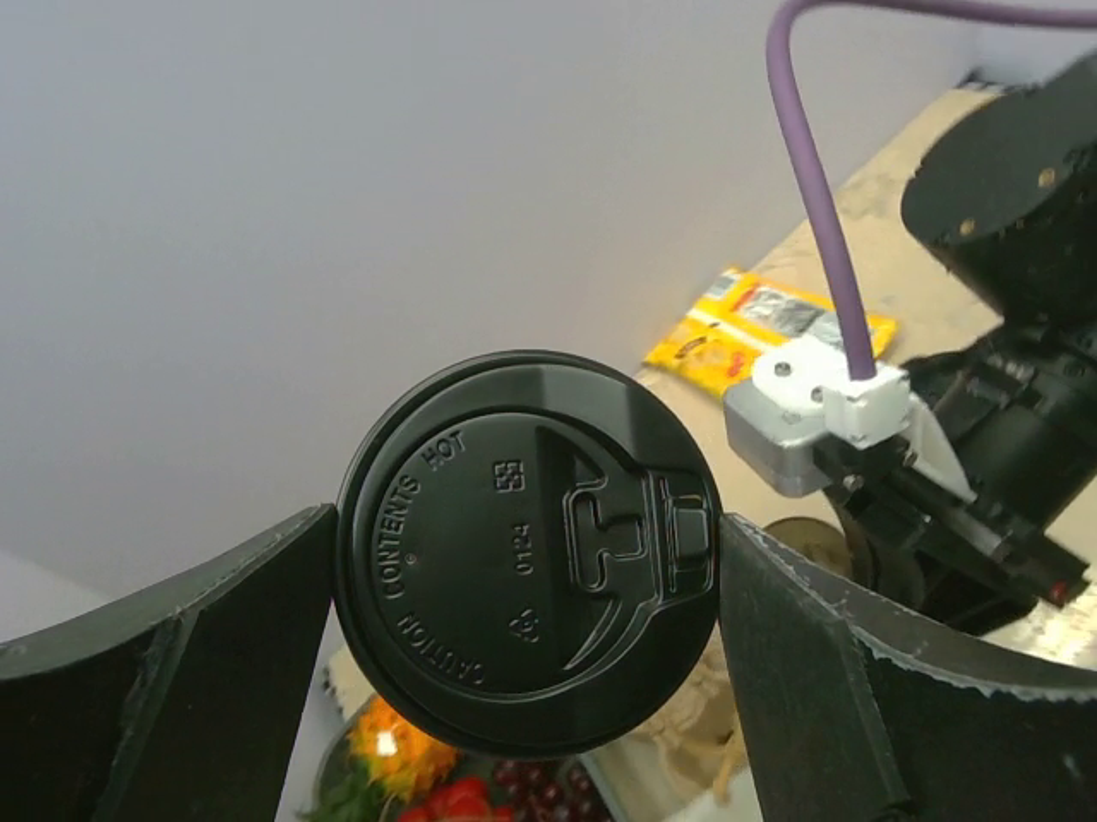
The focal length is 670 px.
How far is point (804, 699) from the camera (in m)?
0.094
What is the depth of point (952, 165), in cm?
21.4
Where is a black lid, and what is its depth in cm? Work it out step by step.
Location: (523, 557)
Endpoints: (527, 351), (527, 756)
Span in pixels = 756 - 351 = 405 px
Actual span ≈ 8.4 cm
Distance = focal length × actual span / span in pixels = 670 × 8.4 / 405 = 13.9 cm
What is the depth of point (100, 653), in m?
0.072
